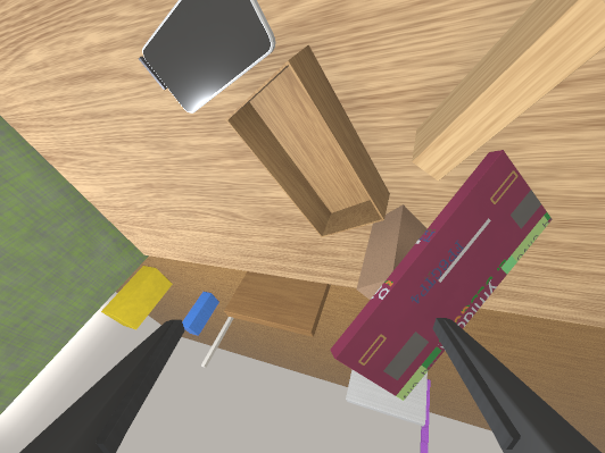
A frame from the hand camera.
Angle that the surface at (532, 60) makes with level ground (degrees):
0
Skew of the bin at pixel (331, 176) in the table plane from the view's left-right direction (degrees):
51
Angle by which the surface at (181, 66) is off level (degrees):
0
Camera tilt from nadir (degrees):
49
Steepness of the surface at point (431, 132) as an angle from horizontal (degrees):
90
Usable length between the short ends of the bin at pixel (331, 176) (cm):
17.0
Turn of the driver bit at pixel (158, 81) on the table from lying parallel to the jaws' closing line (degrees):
58
